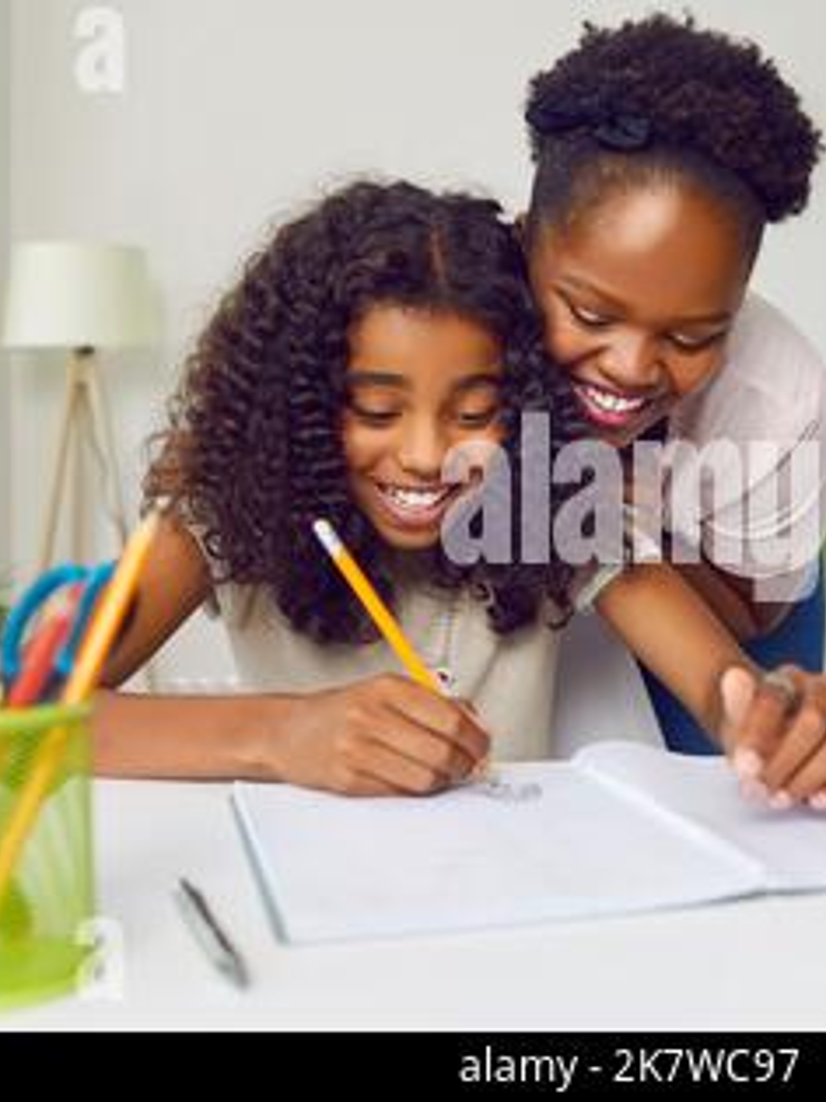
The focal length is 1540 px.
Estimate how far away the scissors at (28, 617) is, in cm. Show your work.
Edges: (102, 562), (43, 700)
Real size across the line of sight ≈ 5.4 cm
Size in pixels = √((102 − 43)² + (700 − 562)²) = 150 px
Distance = focal length × real size ÷ size in pixels = 1540 × 5.4 ÷ 150 = 55.4 cm
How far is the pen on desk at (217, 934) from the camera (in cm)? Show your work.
Edges: (177, 880), (247, 989)
Real size across the line of sight ≈ 5.0 cm
Size in pixels = √((247 − 177)² + (989 − 880)²) = 130 px
Distance = focal length × real size ÷ size in pixels = 1540 × 5.0 ÷ 130 = 59.2 cm
